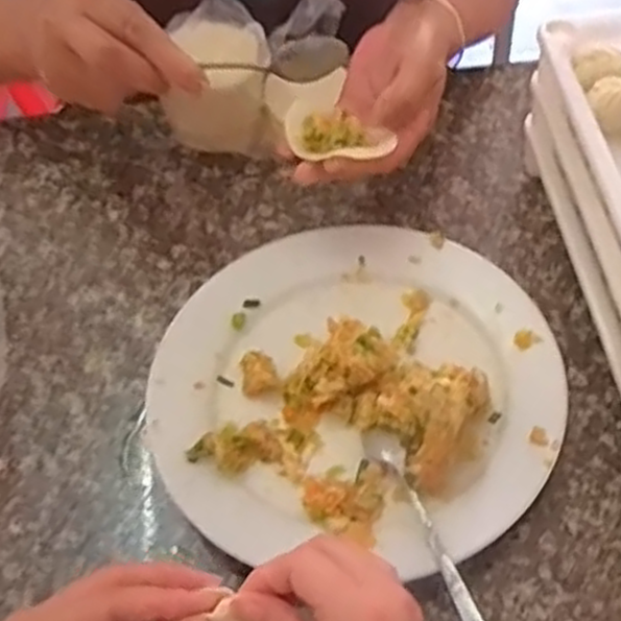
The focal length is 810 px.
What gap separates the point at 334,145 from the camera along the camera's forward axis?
0.522 metres

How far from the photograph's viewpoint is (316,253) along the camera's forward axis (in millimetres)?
564

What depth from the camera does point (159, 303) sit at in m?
0.583

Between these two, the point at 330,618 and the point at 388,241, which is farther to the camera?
the point at 388,241

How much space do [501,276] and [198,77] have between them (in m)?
0.220

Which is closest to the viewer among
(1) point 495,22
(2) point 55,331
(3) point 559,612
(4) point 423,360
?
(3) point 559,612

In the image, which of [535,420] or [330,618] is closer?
[330,618]

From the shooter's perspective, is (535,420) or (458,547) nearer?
(458,547)

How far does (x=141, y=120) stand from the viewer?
2.255 ft

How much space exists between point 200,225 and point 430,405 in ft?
0.821

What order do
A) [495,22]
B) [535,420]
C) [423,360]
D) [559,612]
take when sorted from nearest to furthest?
[559,612], [535,420], [423,360], [495,22]

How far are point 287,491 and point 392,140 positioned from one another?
0.229 meters

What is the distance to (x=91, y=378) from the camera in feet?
1.795

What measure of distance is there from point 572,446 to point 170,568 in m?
0.253

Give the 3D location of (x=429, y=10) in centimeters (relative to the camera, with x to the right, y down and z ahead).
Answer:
(8.5, -20.3, 58.9)

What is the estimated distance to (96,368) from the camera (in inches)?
21.76

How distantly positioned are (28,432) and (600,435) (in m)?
0.354

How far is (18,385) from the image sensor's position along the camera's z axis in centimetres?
54.9

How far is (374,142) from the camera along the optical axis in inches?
20.72

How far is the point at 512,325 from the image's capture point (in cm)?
51.3

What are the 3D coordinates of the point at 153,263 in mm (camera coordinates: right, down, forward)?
(-105, -29, 600)

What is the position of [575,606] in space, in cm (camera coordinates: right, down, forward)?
(14.7, 16.5, 41.9)

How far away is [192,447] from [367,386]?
0.109m
